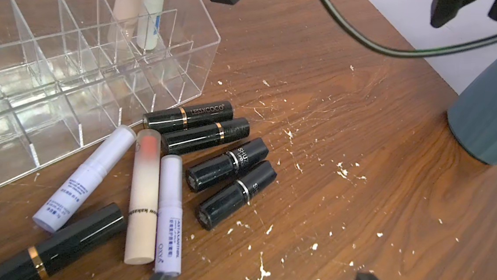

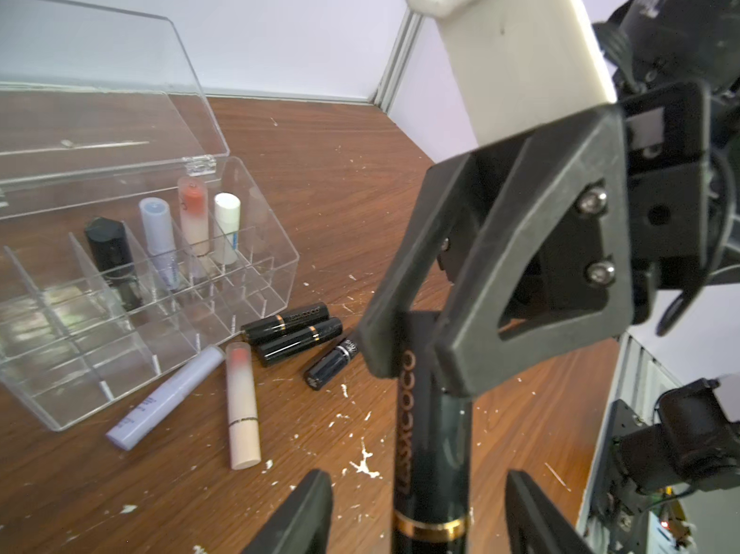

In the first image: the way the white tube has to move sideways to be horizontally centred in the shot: right.
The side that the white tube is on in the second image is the left.
